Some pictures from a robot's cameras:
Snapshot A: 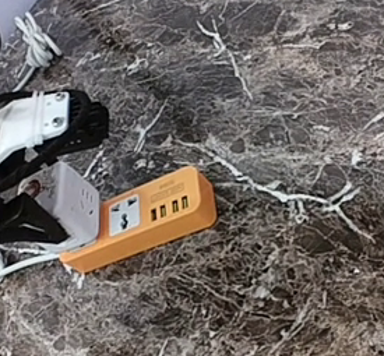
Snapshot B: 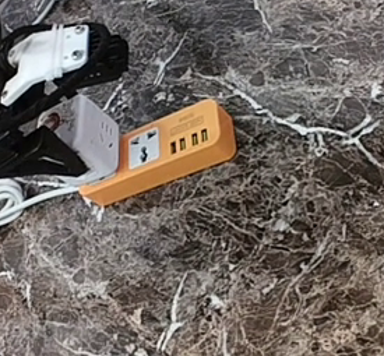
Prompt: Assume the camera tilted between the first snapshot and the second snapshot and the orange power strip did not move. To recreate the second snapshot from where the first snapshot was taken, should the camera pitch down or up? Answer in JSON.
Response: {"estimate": "down"}

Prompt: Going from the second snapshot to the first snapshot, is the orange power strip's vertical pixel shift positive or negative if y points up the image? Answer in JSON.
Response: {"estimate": "negative"}

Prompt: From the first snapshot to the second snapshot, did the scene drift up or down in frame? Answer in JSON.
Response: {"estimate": "up"}

